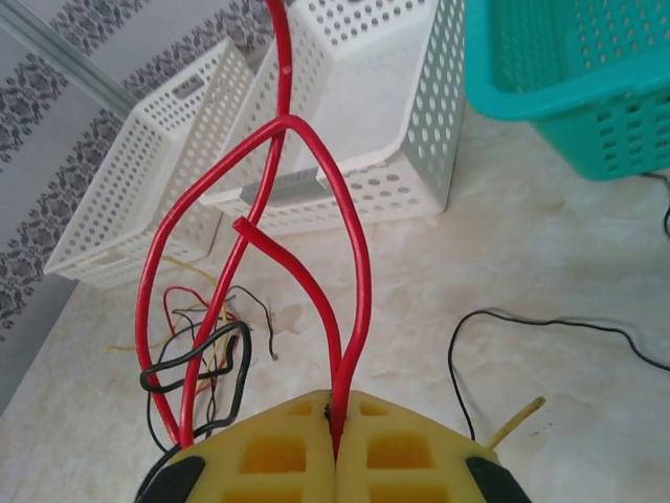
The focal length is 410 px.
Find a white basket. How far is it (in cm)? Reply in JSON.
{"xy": [142, 175], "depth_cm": 69.1}
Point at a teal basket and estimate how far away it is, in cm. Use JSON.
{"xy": [573, 41], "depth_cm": 30.6}
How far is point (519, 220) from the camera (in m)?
0.264
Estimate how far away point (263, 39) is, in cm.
61.4
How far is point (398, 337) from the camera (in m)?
0.274
